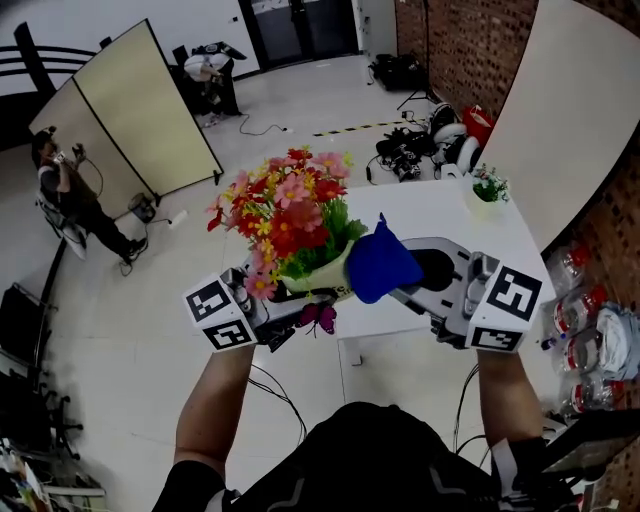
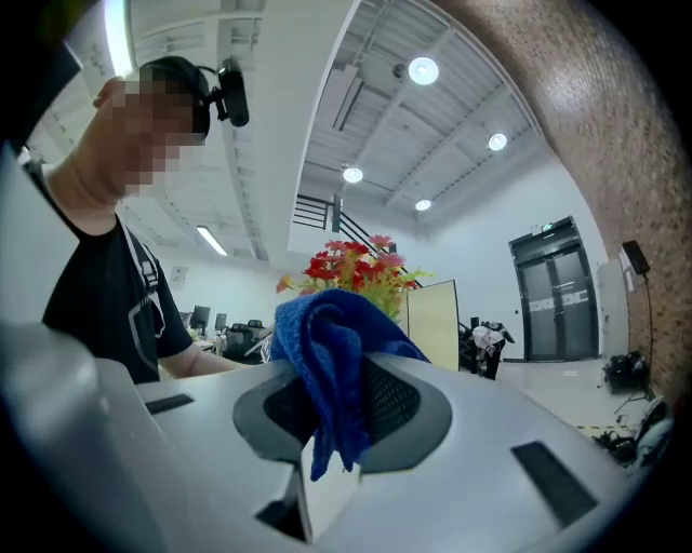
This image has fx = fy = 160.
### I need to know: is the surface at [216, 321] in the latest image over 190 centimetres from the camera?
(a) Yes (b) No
(a) Yes

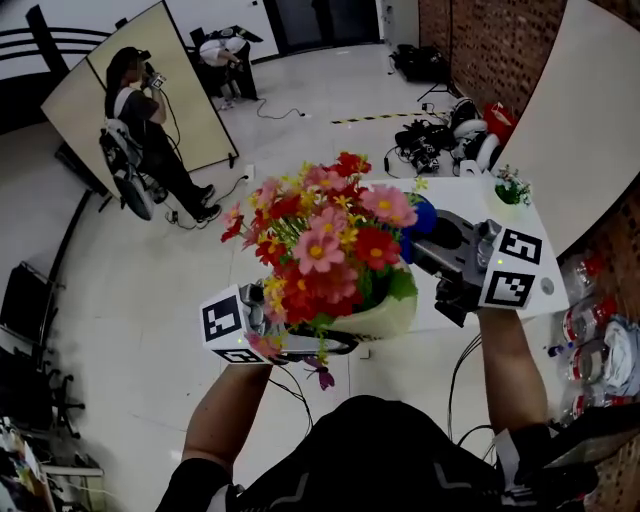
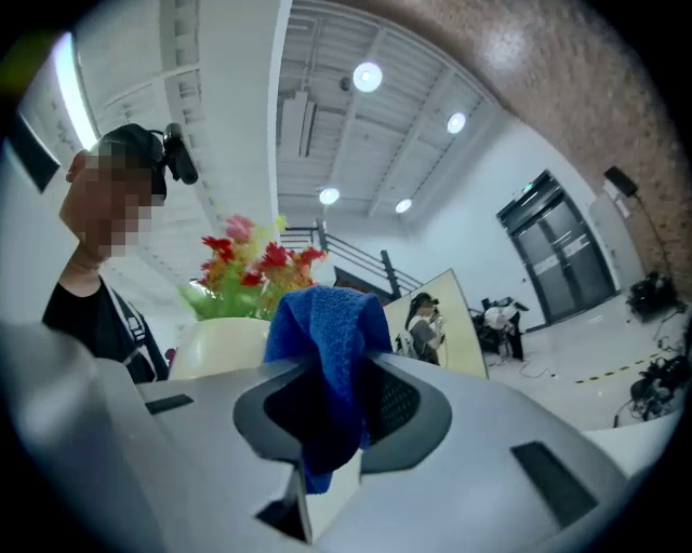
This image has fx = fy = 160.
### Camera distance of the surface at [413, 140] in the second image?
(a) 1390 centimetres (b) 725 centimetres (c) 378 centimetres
(c) 378 centimetres

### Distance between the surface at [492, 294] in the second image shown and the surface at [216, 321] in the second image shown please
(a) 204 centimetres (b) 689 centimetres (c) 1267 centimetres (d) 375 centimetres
(b) 689 centimetres

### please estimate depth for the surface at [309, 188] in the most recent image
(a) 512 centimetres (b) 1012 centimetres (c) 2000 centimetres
(a) 512 centimetres

